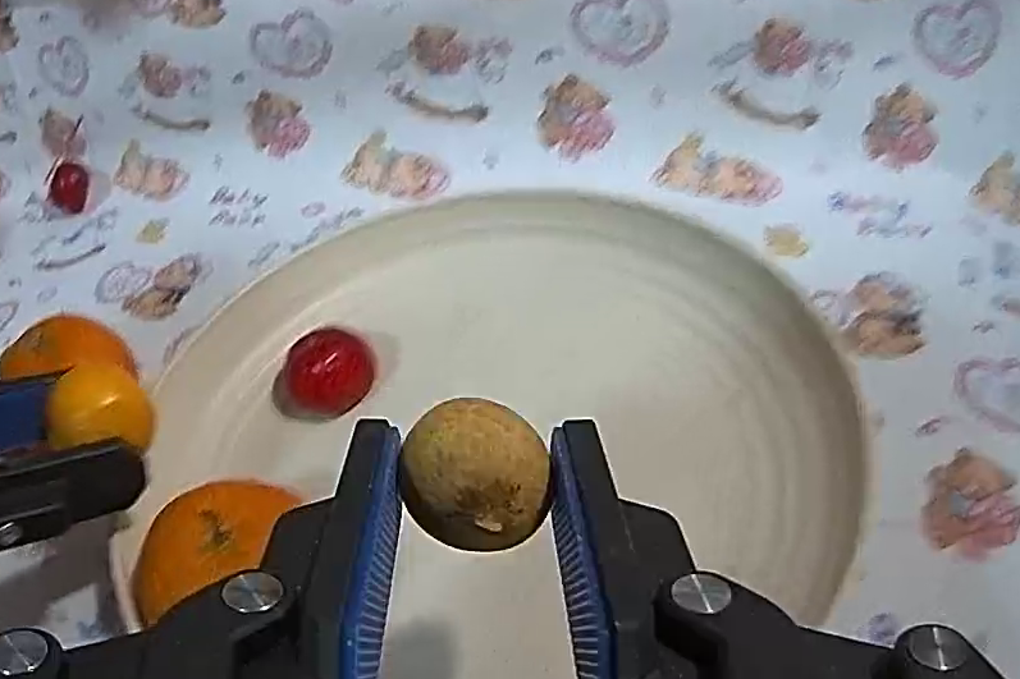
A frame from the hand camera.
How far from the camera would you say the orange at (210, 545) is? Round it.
about 6 inches
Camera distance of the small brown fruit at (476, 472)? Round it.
about 4 inches
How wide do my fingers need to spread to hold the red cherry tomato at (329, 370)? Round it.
about 1 inch
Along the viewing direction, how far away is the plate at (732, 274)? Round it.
about 9 inches
